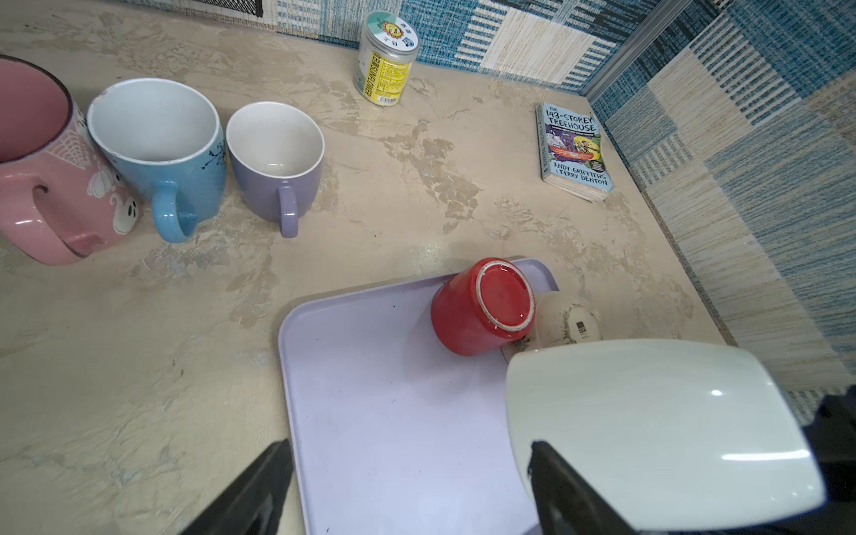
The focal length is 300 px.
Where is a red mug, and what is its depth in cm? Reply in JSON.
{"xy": [482, 314], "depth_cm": 28.7}
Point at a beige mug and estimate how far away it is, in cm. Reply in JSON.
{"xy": [569, 319], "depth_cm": 31.7}
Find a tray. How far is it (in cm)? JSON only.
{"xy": [370, 393], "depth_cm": 30.3}
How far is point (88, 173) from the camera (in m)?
0.217
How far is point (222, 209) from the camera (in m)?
0.328
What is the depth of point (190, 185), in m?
0.249
